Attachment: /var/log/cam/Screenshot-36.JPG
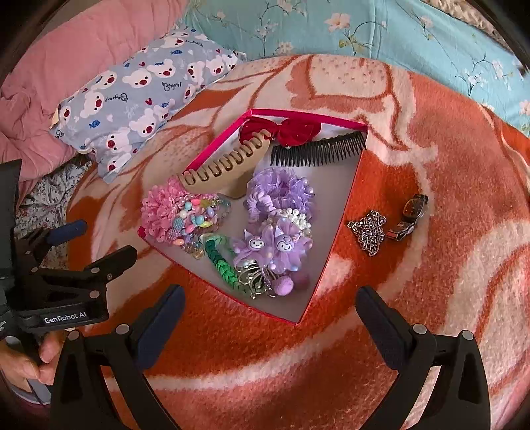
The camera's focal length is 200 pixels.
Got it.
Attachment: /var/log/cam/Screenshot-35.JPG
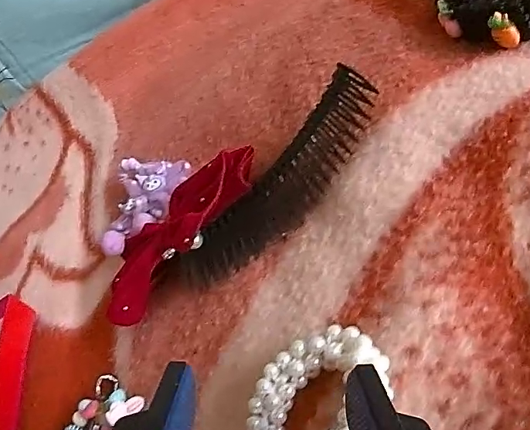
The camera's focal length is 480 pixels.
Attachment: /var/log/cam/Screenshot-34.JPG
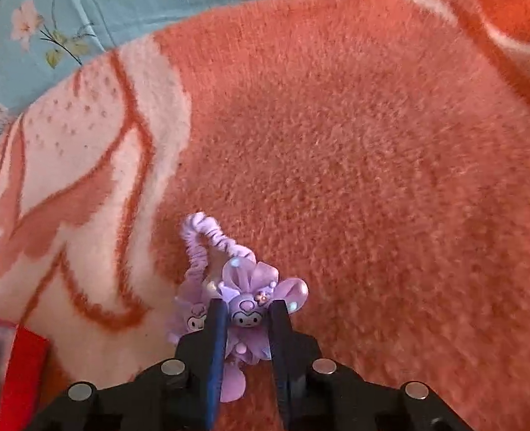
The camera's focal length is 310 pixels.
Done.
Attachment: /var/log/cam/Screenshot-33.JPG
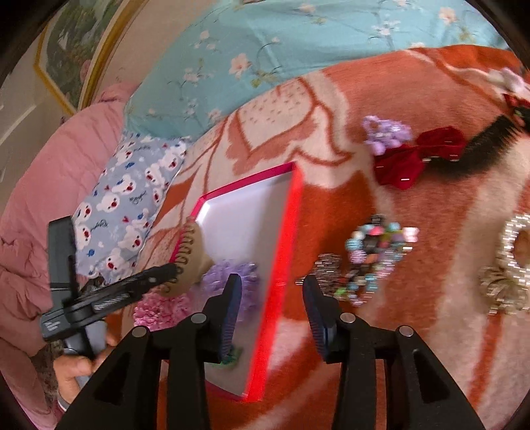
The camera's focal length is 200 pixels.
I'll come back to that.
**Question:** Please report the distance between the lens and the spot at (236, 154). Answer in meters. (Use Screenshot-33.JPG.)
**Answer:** 0.446

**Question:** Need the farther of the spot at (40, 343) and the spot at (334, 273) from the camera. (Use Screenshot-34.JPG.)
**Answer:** spot at (40, 343)

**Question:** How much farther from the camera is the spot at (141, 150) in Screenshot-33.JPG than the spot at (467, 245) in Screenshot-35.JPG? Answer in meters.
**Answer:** 0.381

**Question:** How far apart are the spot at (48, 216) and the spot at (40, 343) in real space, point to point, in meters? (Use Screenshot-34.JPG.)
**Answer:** 0.131

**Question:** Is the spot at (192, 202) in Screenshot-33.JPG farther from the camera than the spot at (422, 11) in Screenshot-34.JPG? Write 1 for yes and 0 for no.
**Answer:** 1

